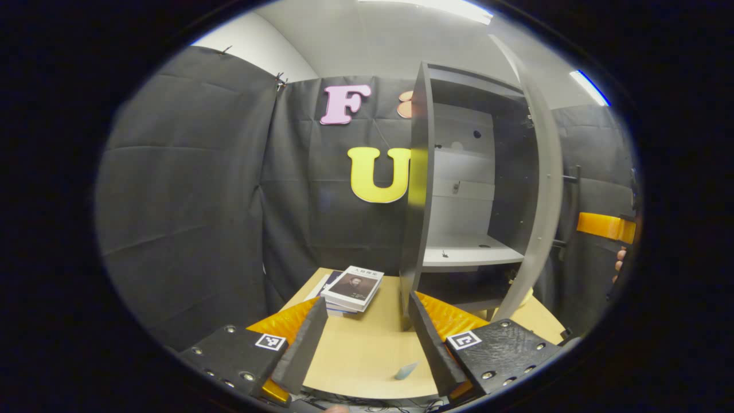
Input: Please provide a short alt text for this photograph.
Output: A fisheye view of a two-jawed gripper facing a table with books and a grey cabinet, with colourful letters behind.
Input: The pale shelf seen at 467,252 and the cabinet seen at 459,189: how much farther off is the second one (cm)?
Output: 19.1
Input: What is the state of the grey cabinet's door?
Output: It is open.
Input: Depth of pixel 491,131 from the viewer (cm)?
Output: 63.9
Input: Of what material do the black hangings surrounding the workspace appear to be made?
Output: Fabric
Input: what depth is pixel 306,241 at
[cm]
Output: 103.4
